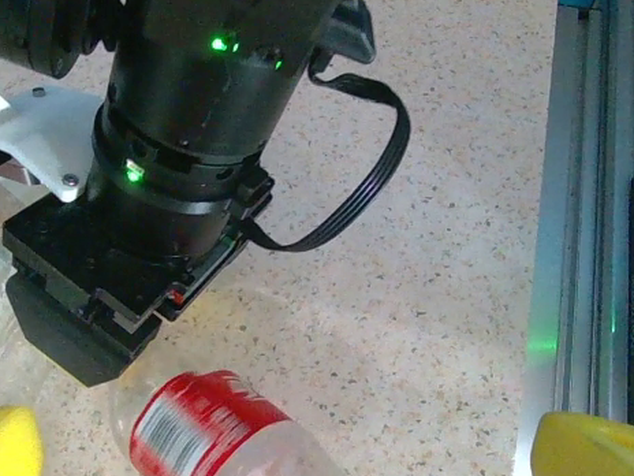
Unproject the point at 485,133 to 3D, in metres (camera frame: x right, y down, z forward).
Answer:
(0.112, -0.070, 0.366)

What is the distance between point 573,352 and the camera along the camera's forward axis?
300 millimetres

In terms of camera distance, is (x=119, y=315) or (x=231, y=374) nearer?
(x=119, y=315)

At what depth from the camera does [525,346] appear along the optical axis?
0.296m

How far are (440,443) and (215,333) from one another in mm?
133

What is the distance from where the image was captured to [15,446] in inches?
3.25

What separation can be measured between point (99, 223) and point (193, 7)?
0.108m

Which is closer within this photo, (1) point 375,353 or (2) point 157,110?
(2) point 157,110

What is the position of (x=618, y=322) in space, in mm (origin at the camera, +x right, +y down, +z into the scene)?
(166, 46, 304)

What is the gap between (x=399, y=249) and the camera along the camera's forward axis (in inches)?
12.76

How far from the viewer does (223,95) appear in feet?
0.481

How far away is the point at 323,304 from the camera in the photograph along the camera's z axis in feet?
1.009

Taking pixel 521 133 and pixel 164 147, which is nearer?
pixel 164 147

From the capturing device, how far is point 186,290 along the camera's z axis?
200 millimetres

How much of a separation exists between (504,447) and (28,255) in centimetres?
23.7

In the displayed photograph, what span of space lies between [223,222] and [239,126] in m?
0.052

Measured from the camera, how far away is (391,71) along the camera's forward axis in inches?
15.51

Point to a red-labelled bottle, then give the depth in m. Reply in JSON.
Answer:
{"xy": [237, 452], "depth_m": 0.203}
